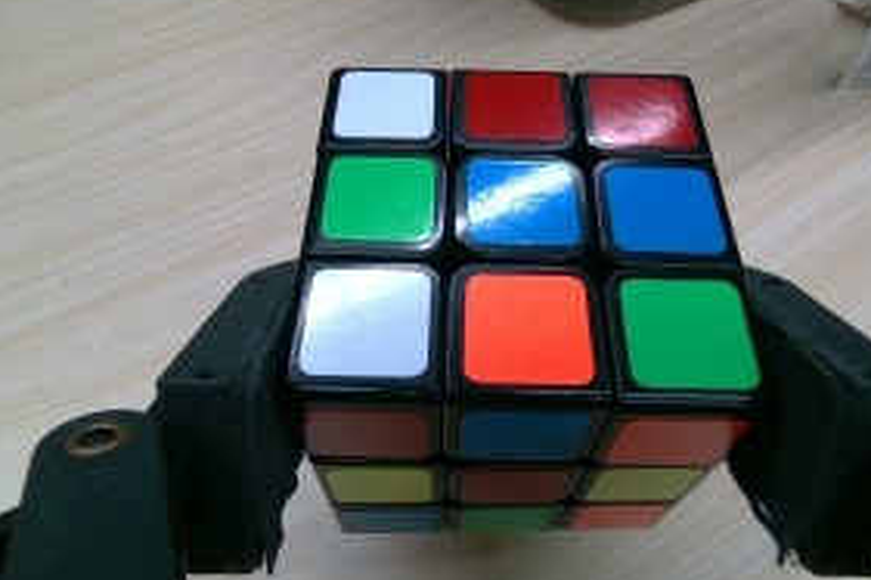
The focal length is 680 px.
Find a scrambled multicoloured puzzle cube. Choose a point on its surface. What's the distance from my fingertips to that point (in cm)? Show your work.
Where the fingertips would meet: at (509, 321), depth: about 11.4 cm
Scrambled multicoloured puzzle cube: at (522, 361), depth: about 7.3 cm
Forward = object depth - fingertip depth = 7.3 - 11.4 = -4.1 cm
Right of the fingertips: about -0.2 cm
Down from the fingertips: about 0.2 cm
Distance = sqrt(forward^2 + right^2 + down^2) = sqrt((-4.1)^2 + (-0.2)^2 + 0.2^2) = 4.1 cm
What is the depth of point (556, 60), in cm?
26.3
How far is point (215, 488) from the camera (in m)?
0.069
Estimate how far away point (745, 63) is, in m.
0.257
